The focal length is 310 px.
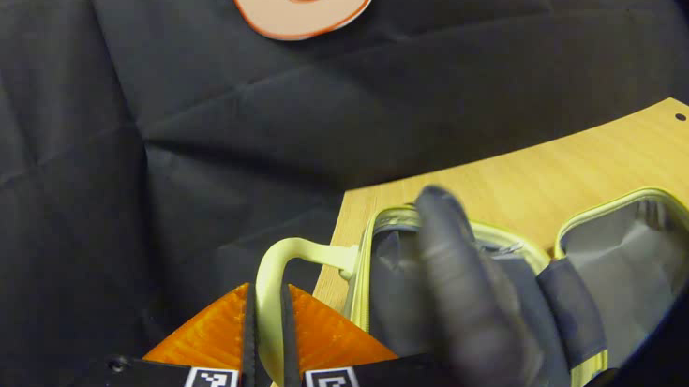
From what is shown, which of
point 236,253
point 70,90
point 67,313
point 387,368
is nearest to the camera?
point 387,368

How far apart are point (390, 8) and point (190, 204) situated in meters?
0.699

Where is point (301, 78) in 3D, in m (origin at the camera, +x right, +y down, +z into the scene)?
(-0.082, -0.273, 0.579)

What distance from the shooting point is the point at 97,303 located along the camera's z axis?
43.0 centimetres

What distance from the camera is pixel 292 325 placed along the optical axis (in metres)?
0.109

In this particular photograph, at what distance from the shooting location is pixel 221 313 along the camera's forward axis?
11.0cm

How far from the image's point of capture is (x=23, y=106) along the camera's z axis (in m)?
0.308

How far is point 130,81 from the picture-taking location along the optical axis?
0.576 m

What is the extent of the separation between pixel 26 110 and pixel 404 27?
0.804 m

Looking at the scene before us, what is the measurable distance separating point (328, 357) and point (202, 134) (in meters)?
0.709

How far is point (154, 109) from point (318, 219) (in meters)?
0.552

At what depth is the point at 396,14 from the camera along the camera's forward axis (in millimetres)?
486

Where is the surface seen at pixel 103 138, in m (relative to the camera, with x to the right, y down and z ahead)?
(-0.544, -0.132, 0.511)

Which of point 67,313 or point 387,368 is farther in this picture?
point 67,313

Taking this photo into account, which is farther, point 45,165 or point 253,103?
point 253,103

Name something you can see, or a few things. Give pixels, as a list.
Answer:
- suitcase handle [279,264]

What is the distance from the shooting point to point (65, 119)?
412mm

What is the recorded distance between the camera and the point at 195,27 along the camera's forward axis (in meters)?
0.495
